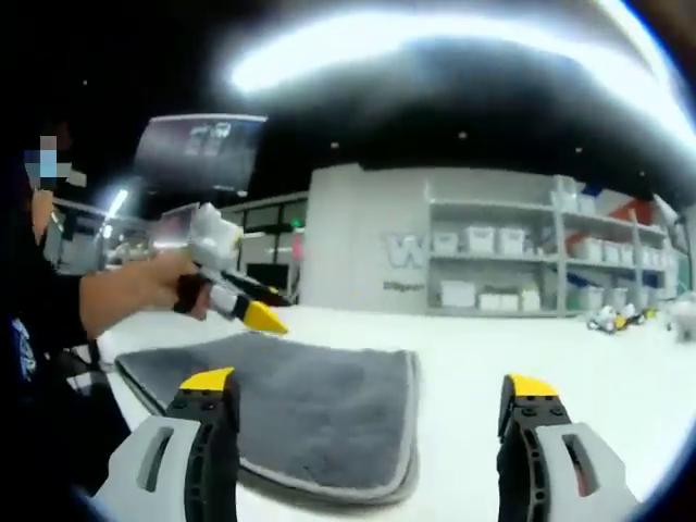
Input: How much distance separates the camera from the spot at pixel [440, 312]?
A: 1.8 ft B: 14.3 ft C: 3.6 ft D: 7.2 ft
Output: D
Input: Depth reading at the spot at pixel [461, 117]?
A: 6.4 ft B: 1.6 ft C: 3.2 ft
Output: A
Input: Can you tell how far the spot at pixel [277, 231] is from the camera?
A: 22.2 ft B: 13.3 ft
Output: B
Input: Give me the range from the camera to the spot at pixel [324, 209].
A: 5.5 ft B: 18.1 ft C: 10.0 ft
Output: C
Input: What is the distance between the camera and the spot at pixel [435, 202]?
A: 18.4 ft B: 11.6 ft C: 4.5 ft D: 7.2 ft
Output: D
Input: Check which of the spot at pixel [302, 128] and the spot at pixel [461, 368] is farther from the camera.
A: the spot at pixel [302, 128] B: the spot at pixel [461, 368]
Output: A
